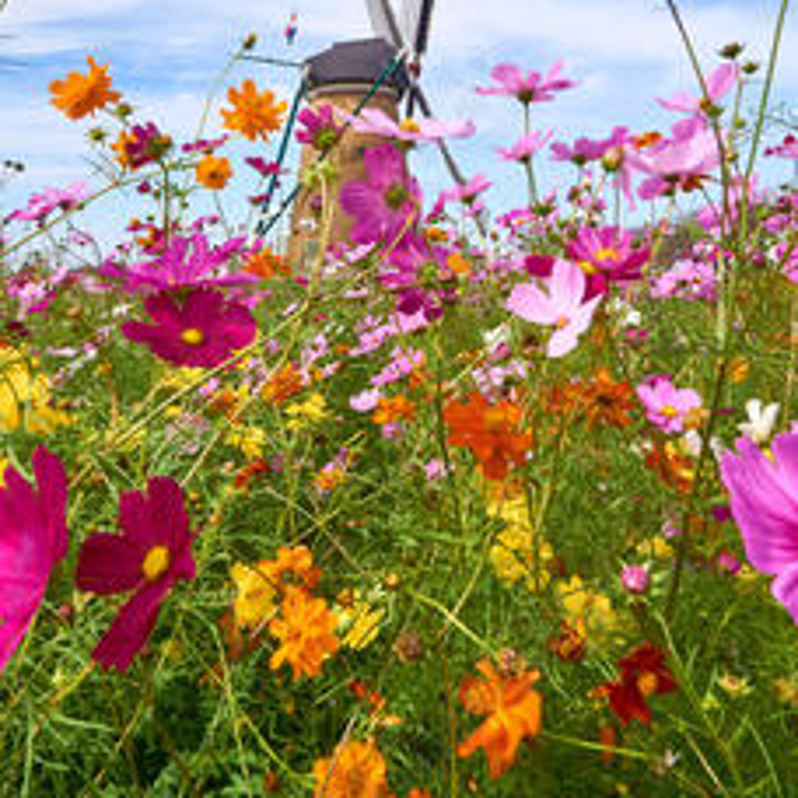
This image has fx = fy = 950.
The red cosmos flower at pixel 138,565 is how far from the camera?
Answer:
Its depth is about 310 millimeters.
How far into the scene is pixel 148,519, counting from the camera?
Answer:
Its depth is about 310 millimeters.
